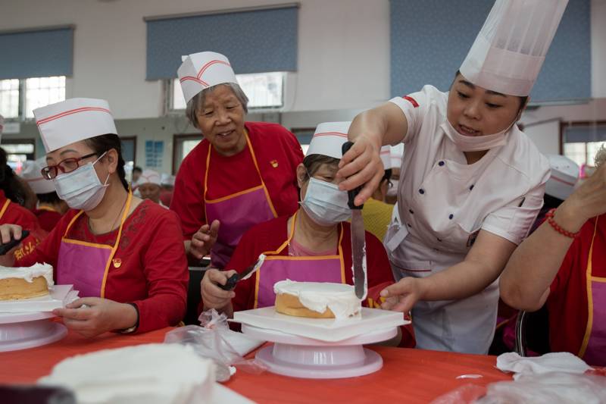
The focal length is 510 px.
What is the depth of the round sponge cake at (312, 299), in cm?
124.5
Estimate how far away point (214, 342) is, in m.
1.290
